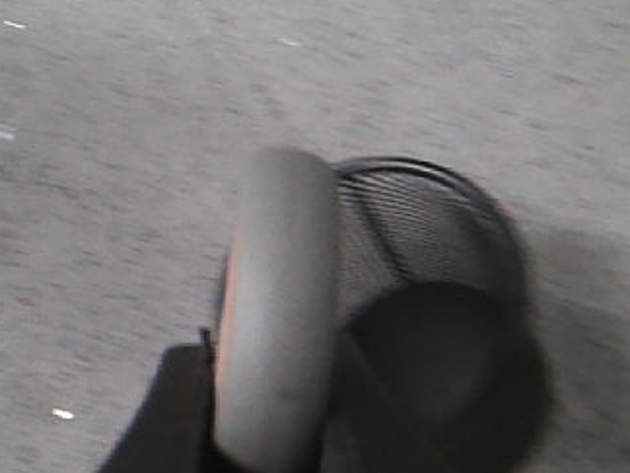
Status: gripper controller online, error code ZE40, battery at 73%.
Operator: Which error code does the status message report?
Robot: The status message reports error code ZE40.
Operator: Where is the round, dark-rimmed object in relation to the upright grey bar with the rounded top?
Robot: The round object is immediately to the right of the grey bar, which partly hides it.
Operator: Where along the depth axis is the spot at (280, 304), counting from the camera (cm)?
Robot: Estimated at 9 cm.
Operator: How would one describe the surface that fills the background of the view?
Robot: It is a grey surface with darker speckles and a few small bright flecks.
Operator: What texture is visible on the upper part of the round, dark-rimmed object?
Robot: A fine mesh
